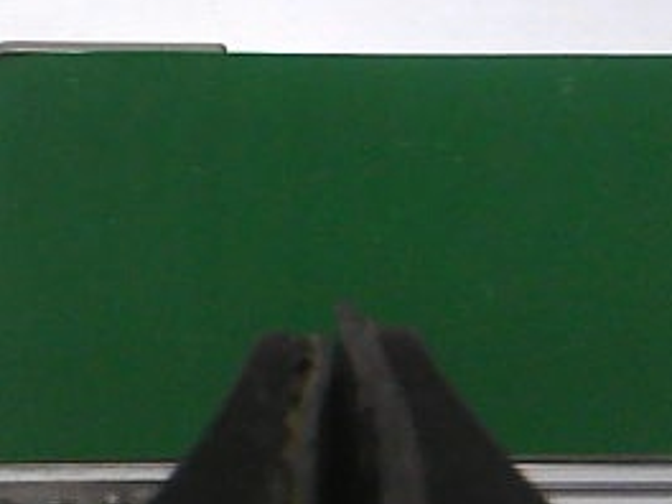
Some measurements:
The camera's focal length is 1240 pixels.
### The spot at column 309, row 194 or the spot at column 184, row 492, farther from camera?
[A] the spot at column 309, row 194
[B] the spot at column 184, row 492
A

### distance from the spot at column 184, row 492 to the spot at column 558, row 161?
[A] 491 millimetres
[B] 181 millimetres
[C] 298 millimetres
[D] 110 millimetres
C

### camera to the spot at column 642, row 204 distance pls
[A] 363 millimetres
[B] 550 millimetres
A

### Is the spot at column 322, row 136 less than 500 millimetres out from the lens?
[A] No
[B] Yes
B

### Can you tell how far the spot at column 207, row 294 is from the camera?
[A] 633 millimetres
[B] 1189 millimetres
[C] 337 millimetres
C

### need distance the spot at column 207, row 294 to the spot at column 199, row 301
3 millimetres

